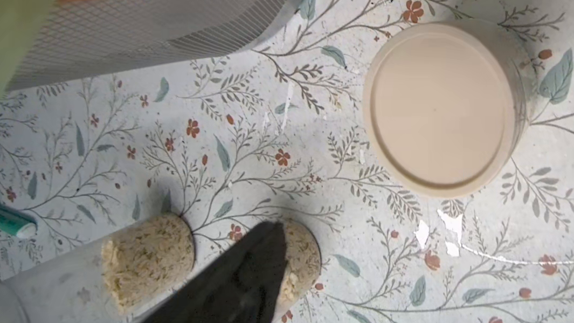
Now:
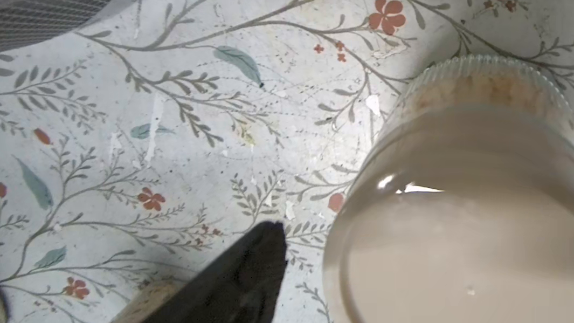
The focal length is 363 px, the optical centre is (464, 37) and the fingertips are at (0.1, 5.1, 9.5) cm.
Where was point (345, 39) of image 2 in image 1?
[391, 30]
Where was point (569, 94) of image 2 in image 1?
[529, 44]
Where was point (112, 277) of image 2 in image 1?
[256, 222]
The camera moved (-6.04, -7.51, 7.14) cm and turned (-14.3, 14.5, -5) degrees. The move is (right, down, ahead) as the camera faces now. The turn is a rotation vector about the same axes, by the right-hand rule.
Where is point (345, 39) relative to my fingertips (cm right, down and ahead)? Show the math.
Same point in image 1: (391, 30)
Lens distortion: small
Corrected for the turn = (391, 30) rotated by (14.3, -14.5, 5) degrees = (287, -80)
Disparity in y = -80 - 39 = -119 px
Pixels from centre = -80 - 37 = -117 px
Depth = (focal length * move down - pixels from centre * move ahead) / disparity = (363 * (-7.51) - (-117) * 7.14) / (-119) = (-2726.13 - (-835.38)) / (-119) = -1890.75 / (-119) = 15.9 cm
Right of the camera = (x - centre x) * depth / focal length = (345 - 464) * 15.9 / 363 = -5.2 cm
Down from the camera = (y - centre y) * depth / focal length = (39 - 37) * 15.9 / 363 = 0.1 cm
From the fingertips = (right, down, depth) - fingertips = (-5.2, 0.1, 15.9) - (0.1, 5.1, 9.5) = (-5.3, -5.0, 6.4) cm
Is that point where the fingertips would close? no
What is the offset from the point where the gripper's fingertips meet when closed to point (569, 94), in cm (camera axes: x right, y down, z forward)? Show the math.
Same point in image 1: (529, 44)
Lens distortion: small
Corrected for the turn = (529, 44) rotated by (14.3, -14.5, 5) degrees = (440, -46)
Disparity in y = -46 - 94 = -140 px
Pixels from centre = -46 - 37 = -83 px
Depth = (focal length * move down - pixels from centre * move ahead) / disparity = (363 * (-7.51) - (-83) * 7.14) / (-140) = (-2726.13 - (-592.62)) / (-140) = -2133.51 / (-140) = 15.2 cm
Right of the camera ~ 4.4 cm
Down from the camera ~ 2.2 cm
From the fingertips = (right, down, depth) - fingertips = (4.4, 2.2, 15.2) - (0.1, 5.1, 9.5) = (4.3, -2.9, 5.7) cm
Is that point where the fingertips would close? no
